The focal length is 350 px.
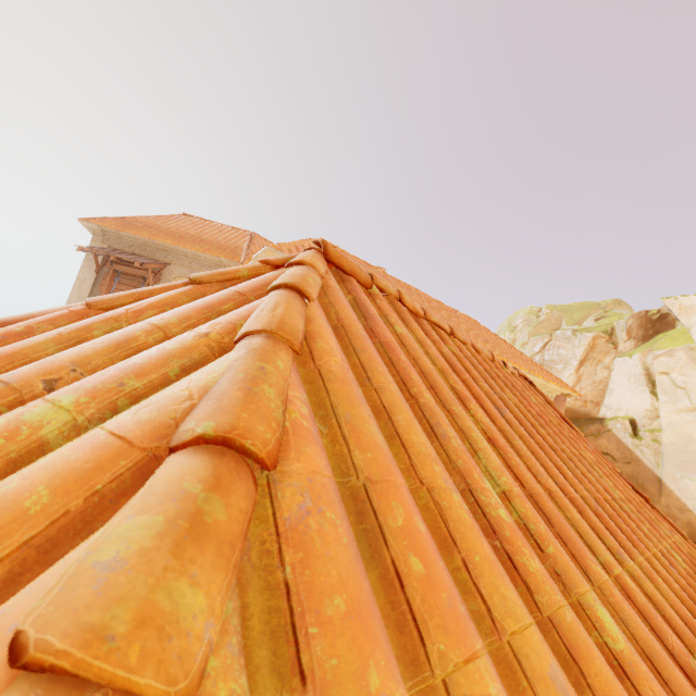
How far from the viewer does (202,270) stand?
13.6m

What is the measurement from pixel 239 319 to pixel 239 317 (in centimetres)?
2

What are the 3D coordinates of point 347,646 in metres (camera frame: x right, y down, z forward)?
(0.00, 0.43, 0.50)

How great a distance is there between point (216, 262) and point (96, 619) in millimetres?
14392

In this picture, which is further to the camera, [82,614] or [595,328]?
[595,328]

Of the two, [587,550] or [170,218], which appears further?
[170,218]

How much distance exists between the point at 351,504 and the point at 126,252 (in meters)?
15.5

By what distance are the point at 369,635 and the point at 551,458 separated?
208 cm

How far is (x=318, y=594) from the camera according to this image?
538mm

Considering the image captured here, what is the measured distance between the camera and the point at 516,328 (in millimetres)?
42938

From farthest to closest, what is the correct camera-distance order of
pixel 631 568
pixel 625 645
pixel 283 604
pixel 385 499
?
1. pixel 631 568
2. pixel 625 645
3. pixel 385 499
4. pixel 283 604

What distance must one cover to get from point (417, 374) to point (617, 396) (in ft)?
65.0

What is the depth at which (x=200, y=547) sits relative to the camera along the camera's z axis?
0.45m

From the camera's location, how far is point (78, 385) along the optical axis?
2.69 feet

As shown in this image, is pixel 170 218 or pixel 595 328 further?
pixel 595 328

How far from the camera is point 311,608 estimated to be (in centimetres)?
52

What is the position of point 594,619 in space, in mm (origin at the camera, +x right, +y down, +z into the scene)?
(751, 828, 1062)

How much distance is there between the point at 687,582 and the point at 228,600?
304 centimetres

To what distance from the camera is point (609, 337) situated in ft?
59.1

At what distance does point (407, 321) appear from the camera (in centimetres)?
233

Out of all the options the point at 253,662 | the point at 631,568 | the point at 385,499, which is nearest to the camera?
the point at 253,662

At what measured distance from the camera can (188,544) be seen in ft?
1.45

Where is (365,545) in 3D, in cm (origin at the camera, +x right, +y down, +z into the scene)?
(4, 42, 74)
